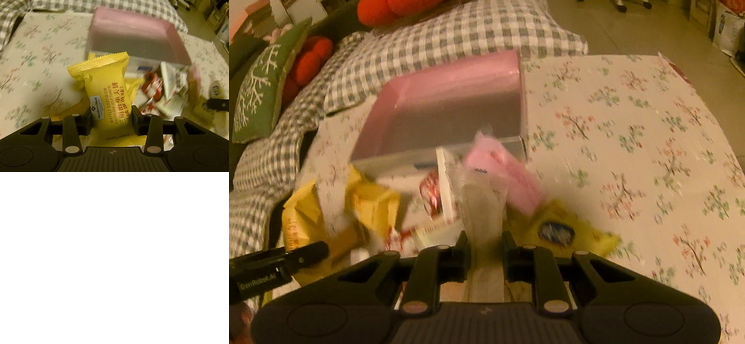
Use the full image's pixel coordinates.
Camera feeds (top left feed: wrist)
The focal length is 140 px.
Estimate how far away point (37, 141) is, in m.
0.06
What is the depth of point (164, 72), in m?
0.28
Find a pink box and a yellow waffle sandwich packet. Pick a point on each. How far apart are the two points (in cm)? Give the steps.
Pink box: pixel (131, 39), depth ~ 38.0 cm
Yellow waffle sandwich packet: pixel (106, 93), depth ~ 12.9 cm
Gap in the image plane ~ 13.1 cm
Depth gap = 38.0 - 12.9 = 25.1 cm
Distance = sqrt(gap in the image plane**2 + depth gap**2) = sqrt(13.1**2 + 25.1**2) = 28.3 cm
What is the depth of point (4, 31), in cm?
25.3
